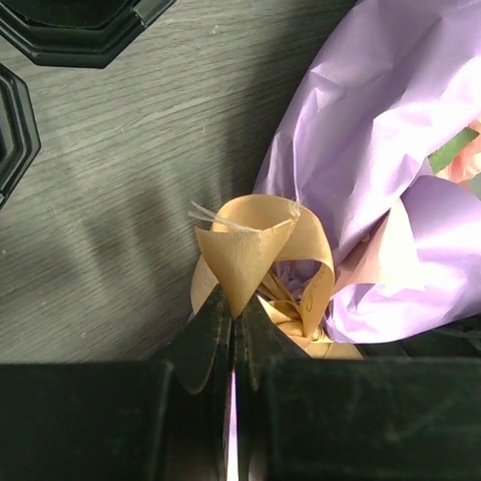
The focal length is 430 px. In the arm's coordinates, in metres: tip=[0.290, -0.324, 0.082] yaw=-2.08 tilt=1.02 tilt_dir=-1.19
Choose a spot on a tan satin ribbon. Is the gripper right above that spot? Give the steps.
Tan satin ribbon: at (241, 245)
Spot straight below the gripper: (126, 266)
Offset right in the image ≈ -0.027 m, ignoring height (the point only appears right of the landing spot because of the viewpoint)
Offset up in the image ≈ 0.024 m
Image right, in the arm's axes = (cos(yaw), sin(yaw)) = (cos(-2.08), sin(-2.08)) = (-0.487, -0.873)
Image up, in the arm's axes = (-sin(yaw), cos(yaw)) = (0.873, -0.487)
Move = offset right · image right + offset up · image up = -0.027 · (-0.487, -0.873) + 0.024 · (0.873, -0.487) = (0.034, 0.012) m
New position = tip + move = (0.290, -0.324) + (0.034, 0.012) = (0.324, -0.312) m
Length of the move = √(0.034² + 0.012²) = 0.036 m
Lined up (within 0.02 m)? 0.036 ≥ 0.02, so no
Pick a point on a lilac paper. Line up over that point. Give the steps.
Lilac paper: at (379, 313)
Spot straight below the gripper: (126, 266)
Offset right in the image ≈ 0.095 m
Offset up in the image ≈ -0.026 m
Image right, in the arm's axes = (cos(yaw), sin(yaw)) = (cos(-2.08), sin(-2.08)) = (-0.487, -0.873)
Image up, in the arm's axes = (-sin(yaw), cos(yaw)) = (0.873, -0.487)
Move = offset right · image right + offset up · image up = 0.095 · (-0.487, -0.873) + (-0.026) · (0.873, -0.487) = (-0.069, -0.070) m
New position = tip + move = (0.290, -0.324) + (-0.069, -0.070) = (0.221, -0.394) m
Length of the move = √((-0.069)² + (-0.070)²) = 0.098 m
Lined up to begin with (within 0.02 m)? 0.098 ≥ 0.02, so no
